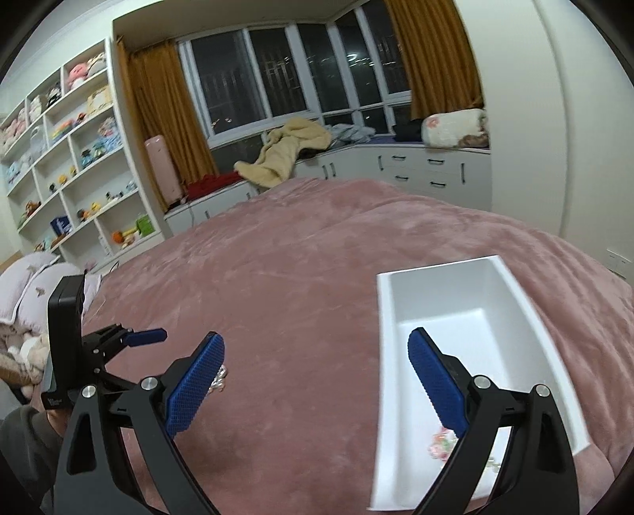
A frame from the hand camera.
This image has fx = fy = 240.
How far does the spot at column 516, row 346 lie from the point of view of this shot? Answer: 20.1 centimetres
Depth estimate for the spot at column 277, row 451, please. Answer: 22.8 centimetres
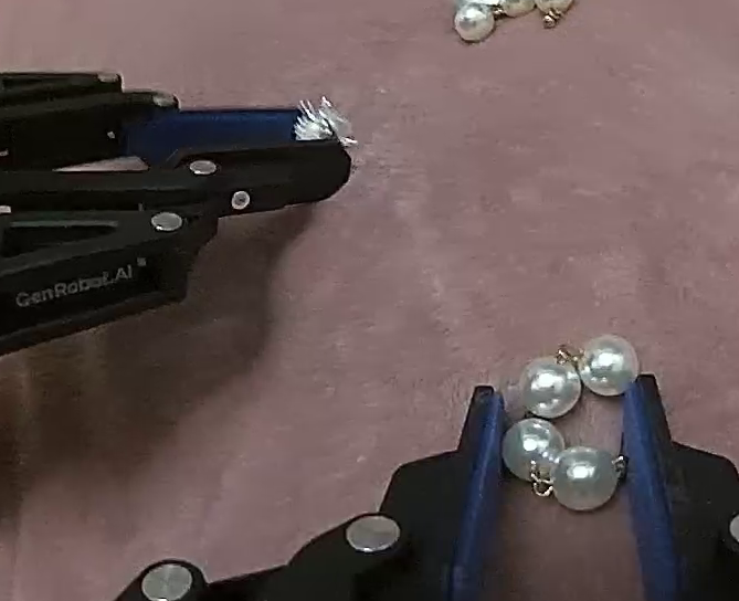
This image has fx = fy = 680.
How far does the spot at column 227, row 335 lie from the point of view of this shot? Answer: 17.9 centimetres
Depth estimate for the spot at column 423, row 227, please. Answer: 16.1 centimetres
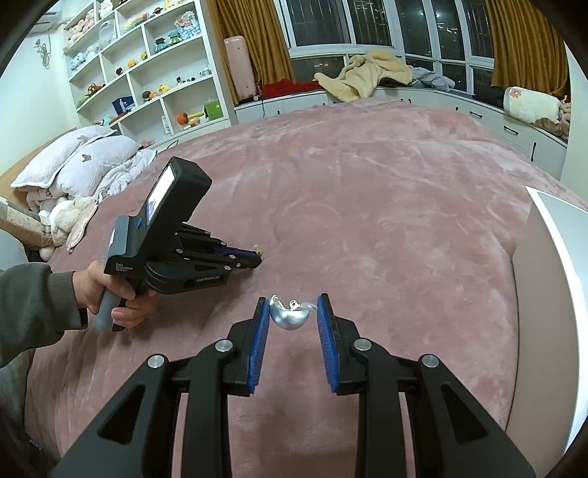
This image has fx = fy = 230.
How far does the spot at column 200, row 241 lie from the point of view of this shot? Answer: 23.7 centimetres
Depth estimate for the spot at column 425, row 193, please. Answer: 29.7 centimetres
